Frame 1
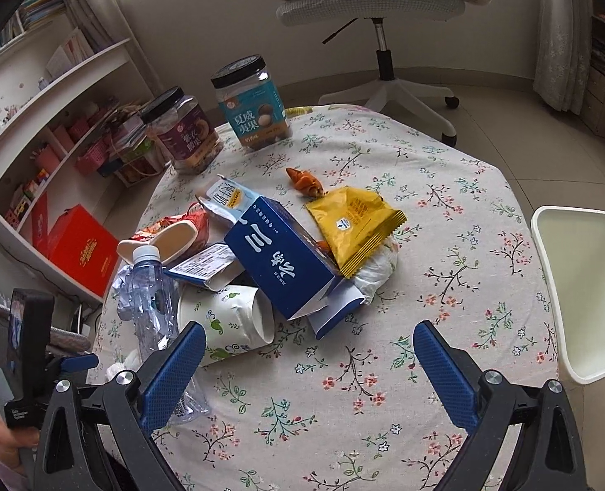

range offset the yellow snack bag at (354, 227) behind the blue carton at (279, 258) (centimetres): 3.3
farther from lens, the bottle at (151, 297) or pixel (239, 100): pixel (239, 100)
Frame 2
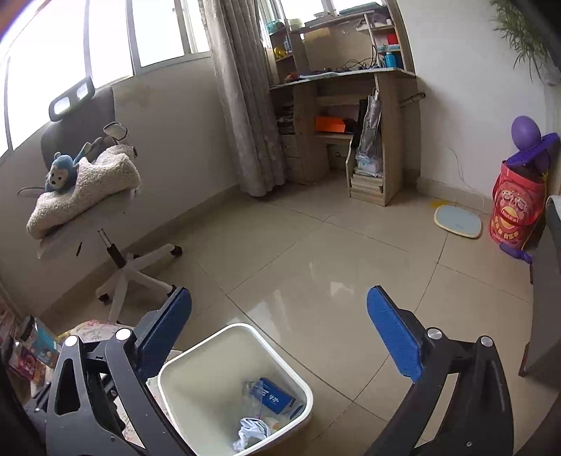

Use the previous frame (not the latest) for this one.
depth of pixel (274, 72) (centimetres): 106.0
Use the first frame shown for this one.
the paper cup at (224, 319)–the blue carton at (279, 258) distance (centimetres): 7.1
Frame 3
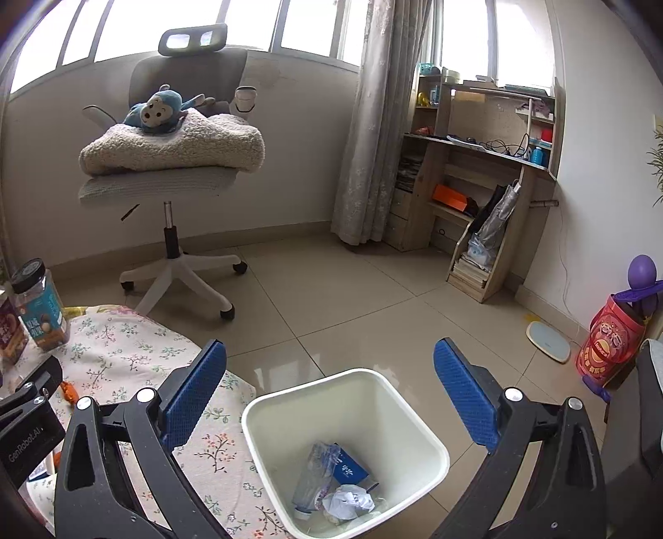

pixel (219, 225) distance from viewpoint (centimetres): 124.7
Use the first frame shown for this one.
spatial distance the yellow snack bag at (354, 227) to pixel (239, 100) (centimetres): 28.1
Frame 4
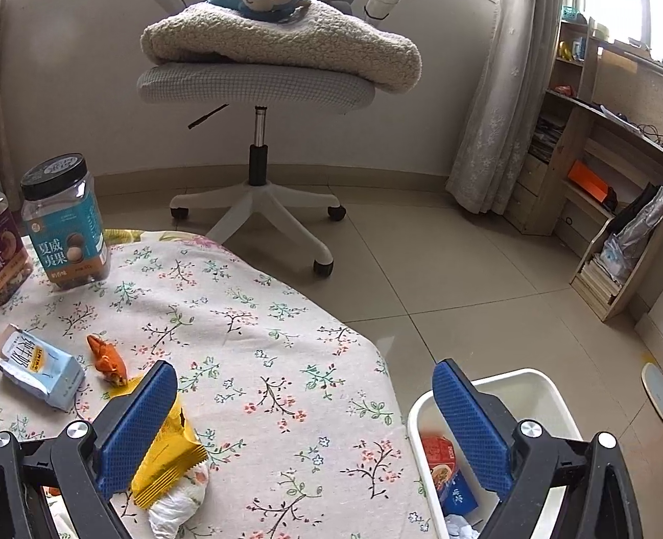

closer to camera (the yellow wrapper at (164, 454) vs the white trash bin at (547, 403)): yellow wrapper
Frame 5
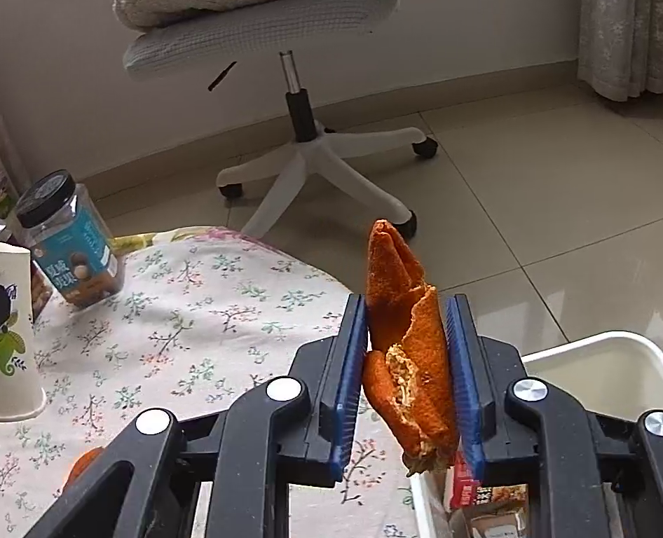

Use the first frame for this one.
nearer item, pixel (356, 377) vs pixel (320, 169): pixel (356, 377)
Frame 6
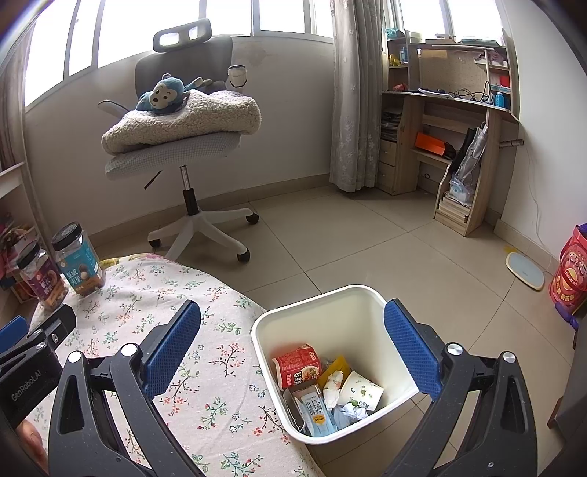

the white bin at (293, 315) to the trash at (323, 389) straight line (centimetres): 17.1
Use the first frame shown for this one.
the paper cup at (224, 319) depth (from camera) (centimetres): 20.4
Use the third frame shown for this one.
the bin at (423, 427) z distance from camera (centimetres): 28.9
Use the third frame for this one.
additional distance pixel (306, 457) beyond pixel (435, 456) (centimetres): 15.1
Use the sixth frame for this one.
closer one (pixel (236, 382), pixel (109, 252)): pixel (236, 382)
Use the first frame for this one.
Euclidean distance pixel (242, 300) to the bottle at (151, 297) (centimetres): 9.6
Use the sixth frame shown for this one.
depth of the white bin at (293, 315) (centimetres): 36.2
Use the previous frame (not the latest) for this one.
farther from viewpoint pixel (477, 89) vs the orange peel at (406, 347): pixel (477, 89)
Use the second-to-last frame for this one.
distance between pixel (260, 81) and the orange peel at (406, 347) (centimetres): 127.9
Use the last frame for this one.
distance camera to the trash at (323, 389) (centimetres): 36.3
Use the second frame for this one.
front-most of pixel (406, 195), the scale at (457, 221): scale at (457, 221)
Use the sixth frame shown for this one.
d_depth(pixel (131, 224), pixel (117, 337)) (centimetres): 84.0
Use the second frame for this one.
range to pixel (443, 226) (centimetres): 80.7
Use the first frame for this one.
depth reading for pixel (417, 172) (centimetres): 30.4
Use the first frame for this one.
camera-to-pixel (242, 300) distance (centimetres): 20.8
